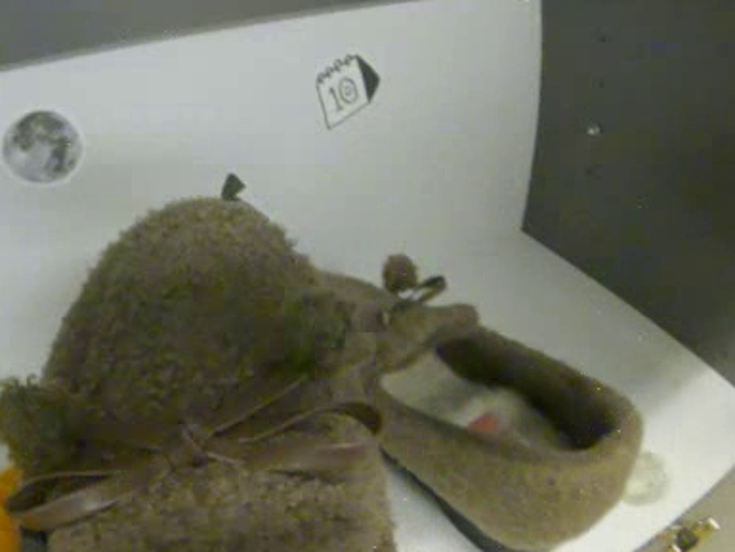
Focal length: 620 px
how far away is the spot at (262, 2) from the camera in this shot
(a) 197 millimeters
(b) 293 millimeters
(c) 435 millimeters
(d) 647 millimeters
b
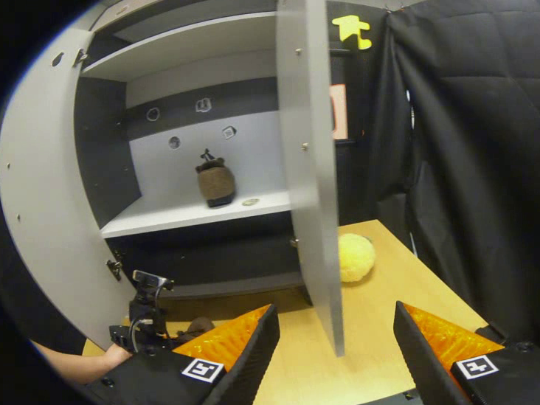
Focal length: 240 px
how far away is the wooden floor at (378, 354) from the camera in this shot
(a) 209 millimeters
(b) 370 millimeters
b
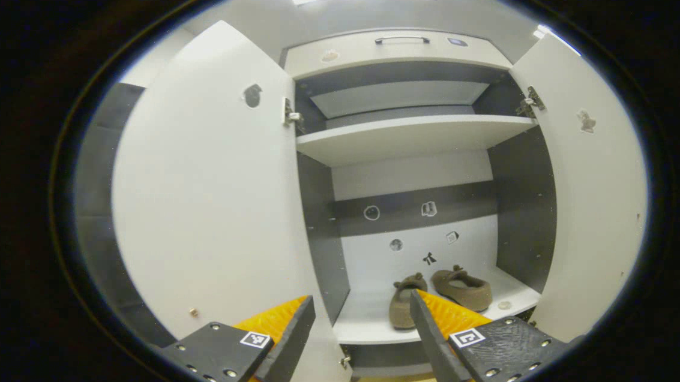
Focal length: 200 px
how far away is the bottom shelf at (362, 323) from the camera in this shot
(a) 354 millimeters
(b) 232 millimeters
a
